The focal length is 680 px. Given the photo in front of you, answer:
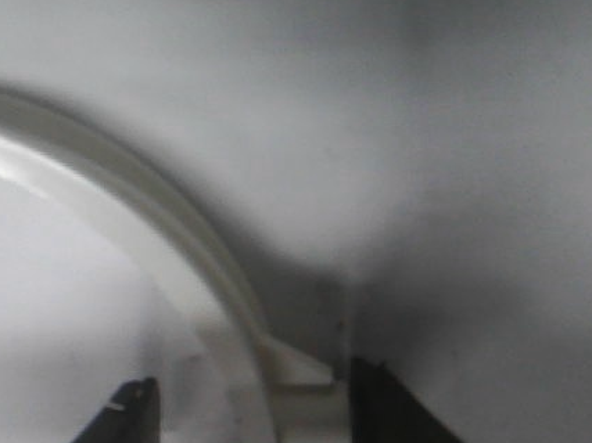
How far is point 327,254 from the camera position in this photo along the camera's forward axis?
118 millimetres

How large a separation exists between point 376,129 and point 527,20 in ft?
0.089

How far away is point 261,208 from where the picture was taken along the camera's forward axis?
0.116 metres

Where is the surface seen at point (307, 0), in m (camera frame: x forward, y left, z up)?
(0.107, -0.002, 0.034)

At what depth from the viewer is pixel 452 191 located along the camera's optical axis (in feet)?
0.378

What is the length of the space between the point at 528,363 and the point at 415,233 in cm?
3.2

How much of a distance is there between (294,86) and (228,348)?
0.043 m

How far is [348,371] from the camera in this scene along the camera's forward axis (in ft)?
0.401

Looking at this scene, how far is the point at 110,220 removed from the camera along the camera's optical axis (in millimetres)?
97

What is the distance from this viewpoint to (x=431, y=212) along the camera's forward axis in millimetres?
116

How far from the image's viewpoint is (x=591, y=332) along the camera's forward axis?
0.402 feet

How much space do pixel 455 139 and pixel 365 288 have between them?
0.096ft

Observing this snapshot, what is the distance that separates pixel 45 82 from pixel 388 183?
0.192 ft

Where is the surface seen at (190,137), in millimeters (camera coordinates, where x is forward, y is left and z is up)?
(112, 17, 14)

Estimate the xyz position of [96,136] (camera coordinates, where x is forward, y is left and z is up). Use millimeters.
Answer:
(110, 33, 14)

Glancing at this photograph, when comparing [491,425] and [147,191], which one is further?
[491,425]

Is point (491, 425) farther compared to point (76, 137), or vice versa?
point (491, 425)

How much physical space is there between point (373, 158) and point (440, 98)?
0.014 meters

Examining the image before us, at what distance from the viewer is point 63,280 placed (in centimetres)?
12.0

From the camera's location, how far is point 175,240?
101mm
